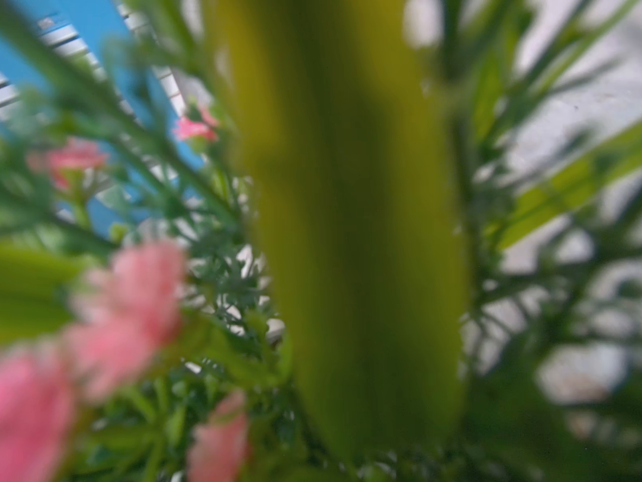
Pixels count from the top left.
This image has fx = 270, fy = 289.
Prompt: distance from camera to the surface at (x=168, y=435)? A rough figure will do.
Response: About 69 millimetres

Prompt: Estimate the camera's range to the surface at (x=204, y=450). A rough figure will do.
Response: About 66 millimetres

Prompt: Camera distance of the surface at (x=186, y=423)? A rough figure will do.
Response: About 71 millimetres

